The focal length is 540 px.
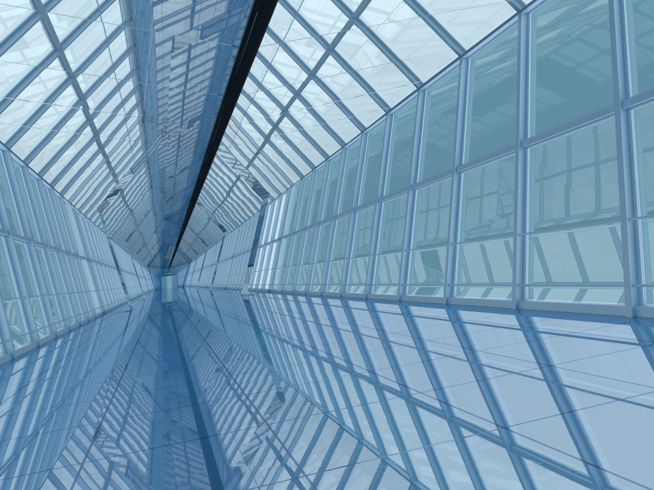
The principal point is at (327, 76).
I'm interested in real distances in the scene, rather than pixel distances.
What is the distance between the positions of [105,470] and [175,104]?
676 centimetres

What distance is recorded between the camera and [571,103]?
48.4 metres

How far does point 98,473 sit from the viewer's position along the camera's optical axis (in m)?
2.73

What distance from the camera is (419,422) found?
9.57ft

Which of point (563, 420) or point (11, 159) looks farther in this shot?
point (11, 159)

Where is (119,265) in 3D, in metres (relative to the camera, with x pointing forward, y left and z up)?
(41.76, 16.00, -14.57)

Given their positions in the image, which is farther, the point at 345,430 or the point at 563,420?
the point at 345,430

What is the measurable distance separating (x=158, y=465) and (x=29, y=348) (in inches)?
358

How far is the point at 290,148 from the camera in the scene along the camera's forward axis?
15.1 m

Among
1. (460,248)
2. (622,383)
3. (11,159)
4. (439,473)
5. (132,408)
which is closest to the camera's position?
(439,473)

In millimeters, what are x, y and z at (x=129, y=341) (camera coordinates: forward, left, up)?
(9414, 3441, -4607)

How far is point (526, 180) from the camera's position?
7926mm

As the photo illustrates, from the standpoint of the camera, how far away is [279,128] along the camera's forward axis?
12062 millimetres

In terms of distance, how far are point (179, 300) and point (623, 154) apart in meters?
25.4

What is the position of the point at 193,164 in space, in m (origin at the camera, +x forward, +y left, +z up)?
(13.63, 3.36, -2.23)

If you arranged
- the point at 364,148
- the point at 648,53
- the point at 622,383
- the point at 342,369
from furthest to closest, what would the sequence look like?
the point at 648,53 → the point at 364,148 → the point at 342,369 → the point at 622,383

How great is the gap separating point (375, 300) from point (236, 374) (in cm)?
733

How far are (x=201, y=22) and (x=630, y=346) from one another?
5.08 meters

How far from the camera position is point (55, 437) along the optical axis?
3.53 meters

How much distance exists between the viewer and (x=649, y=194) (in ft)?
154

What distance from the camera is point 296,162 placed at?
1804 centimetres

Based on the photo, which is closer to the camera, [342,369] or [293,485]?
[293,485]

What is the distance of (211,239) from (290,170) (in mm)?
32252
